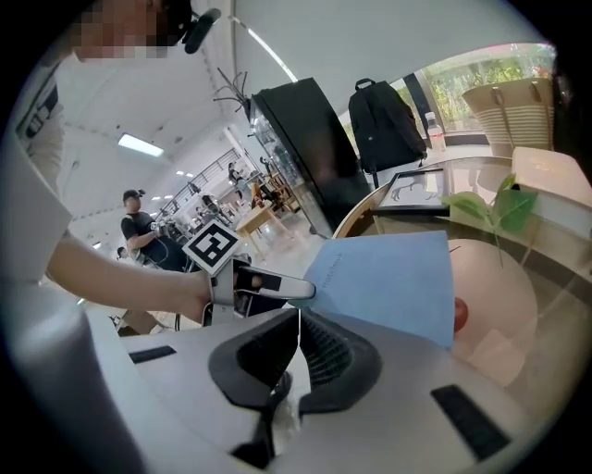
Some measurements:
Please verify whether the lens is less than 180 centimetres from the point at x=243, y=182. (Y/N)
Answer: N
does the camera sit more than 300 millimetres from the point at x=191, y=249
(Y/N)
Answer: N
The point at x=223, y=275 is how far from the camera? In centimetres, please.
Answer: 16.4 centimetres, roughly.
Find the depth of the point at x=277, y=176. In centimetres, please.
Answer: Looks like 230.5 centimetres.
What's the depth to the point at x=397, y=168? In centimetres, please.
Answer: Close to 61.2 centimetres.
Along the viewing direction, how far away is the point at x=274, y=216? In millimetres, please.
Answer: Approximately 1603 millimetres.
